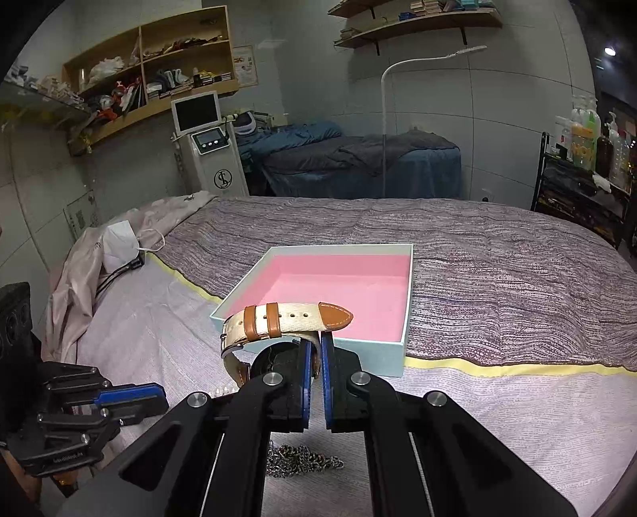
Q1. I'd like the distance from the camera to pixel (139, 197).
A: 102.6 centimetres
B: 157.0 centimetres
C: 67.1 centimetres
A1. B: 157.0 centimetres

Q2. I'd like the distance from the camera to the box located at (358, 292).
A: 16.7 centimetres
B: 30.0 centimetres
C: 97.4 centimetres
D: 54.1 centimetres
A2. B: 30.0 centimetres

Q3. I'd like the distance from the camera to the watch located at (285, 320).
A: 10.7 centimetres
B: 21.6 centimetres
A3. A: 10.7 centimetres

Q4. I'd like the distance from the camera to pixel (328, 187).
A: 117.8 centimetres
B: 62.6 centimetres
A4. A: 117.8 centimetres

Q5. I'd like the distance from the camera to pixel (342, 142).
A: 137.9 centimetres
B: 74.8 centimetres
A5. A: 137.9 centimetres

